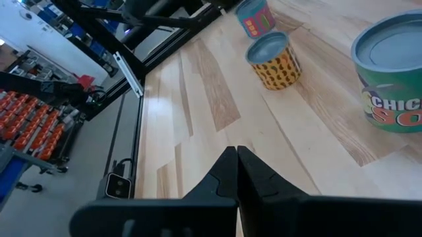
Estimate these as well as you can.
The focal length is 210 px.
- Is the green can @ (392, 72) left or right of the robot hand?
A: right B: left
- A: right
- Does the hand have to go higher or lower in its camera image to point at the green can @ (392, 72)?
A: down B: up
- B: up
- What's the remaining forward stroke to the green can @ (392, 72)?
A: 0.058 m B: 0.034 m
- A: 0.058 m
